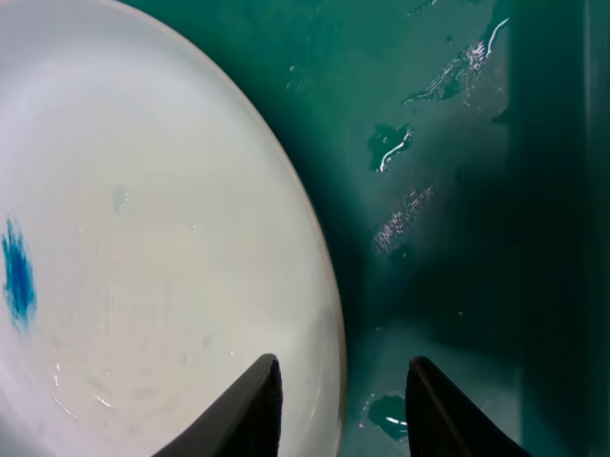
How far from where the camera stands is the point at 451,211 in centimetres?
10.1

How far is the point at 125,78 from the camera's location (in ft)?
0.413

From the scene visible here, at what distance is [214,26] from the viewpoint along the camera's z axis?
122 mm

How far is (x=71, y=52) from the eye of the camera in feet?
0.431

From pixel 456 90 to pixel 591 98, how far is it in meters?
0.029

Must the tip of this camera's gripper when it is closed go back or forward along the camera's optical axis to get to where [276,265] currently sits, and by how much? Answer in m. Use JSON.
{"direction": "forward", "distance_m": 0.020}

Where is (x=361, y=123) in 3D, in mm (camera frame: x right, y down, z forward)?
(15, -28, 108)

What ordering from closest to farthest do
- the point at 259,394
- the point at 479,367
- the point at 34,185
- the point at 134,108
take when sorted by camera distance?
the point at 259,394
the point at 479,367
the point at 134,108
the point at 34,185

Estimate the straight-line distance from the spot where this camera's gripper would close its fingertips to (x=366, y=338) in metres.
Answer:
0.023

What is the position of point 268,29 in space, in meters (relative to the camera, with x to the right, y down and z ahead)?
(-0.010, -0.055, 0.115)

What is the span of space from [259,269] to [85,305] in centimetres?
7.0

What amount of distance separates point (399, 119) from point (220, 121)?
0.049 meters

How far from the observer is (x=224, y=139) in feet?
0.379

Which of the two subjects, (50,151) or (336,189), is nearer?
(336,189)

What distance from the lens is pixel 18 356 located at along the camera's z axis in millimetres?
165

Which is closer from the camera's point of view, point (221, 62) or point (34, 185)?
point (221, 62)

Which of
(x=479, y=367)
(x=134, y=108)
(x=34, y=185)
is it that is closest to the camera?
(x=479, y=367)

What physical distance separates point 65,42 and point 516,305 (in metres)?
0.149

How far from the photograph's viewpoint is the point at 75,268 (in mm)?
146

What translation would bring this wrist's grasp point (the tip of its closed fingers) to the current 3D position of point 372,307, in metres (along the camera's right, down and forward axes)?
(0.010, -0.013, 0.018)

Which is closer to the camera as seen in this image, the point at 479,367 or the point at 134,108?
the point at 479,367

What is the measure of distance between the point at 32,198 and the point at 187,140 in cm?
6.9

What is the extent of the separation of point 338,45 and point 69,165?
9.6cm

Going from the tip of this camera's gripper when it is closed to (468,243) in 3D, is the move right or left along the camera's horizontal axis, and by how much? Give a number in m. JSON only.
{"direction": "right", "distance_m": 0.033}

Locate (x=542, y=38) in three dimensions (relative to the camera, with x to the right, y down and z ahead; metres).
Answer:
(0.053, -0.043, 0.088)

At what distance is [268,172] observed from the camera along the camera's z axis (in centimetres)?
11.2

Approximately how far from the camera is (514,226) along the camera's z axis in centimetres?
9.5
